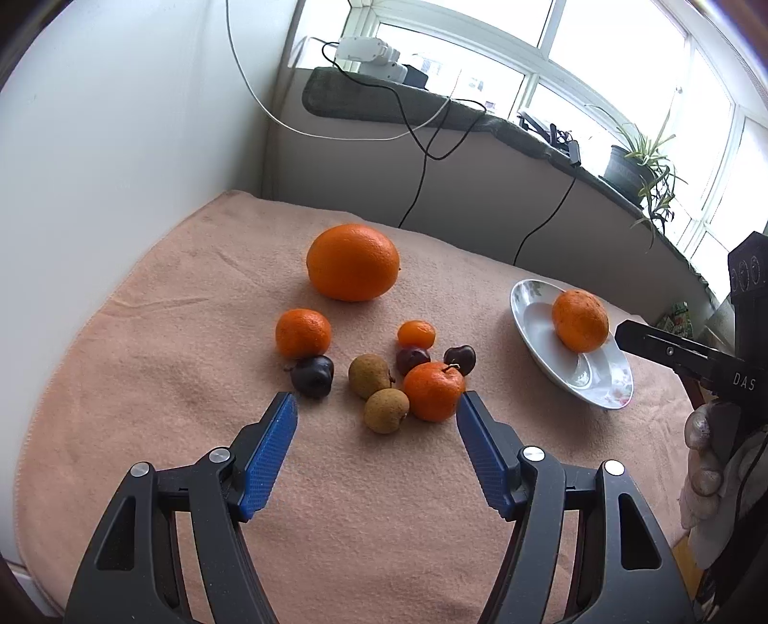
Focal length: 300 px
Prompt: The large orange at [353, 263] is the destination. Which way should the plate at [598, 378] be pushed: left or right?
Response: Left

Prompt: Is the plate at [598, 378] sitting left or right of the peach cloth at [372, 527] in the photo?
Response: Right

Prompt: In the image, going from the large orange at [353, 263] to the plate at [598, 378], is the direction up or down?
Response: Down

Prompt: Would the large orange at [353, 263] be narrow enough for fingers opened to 10 cm? Reply YES or NO.
Response: YES

Prompt: Is the small orange fruit at [302, 332] narrow enough to be grasped by fingers that can open only to 4.8 cm? Reply YES or NO.
Response: YES

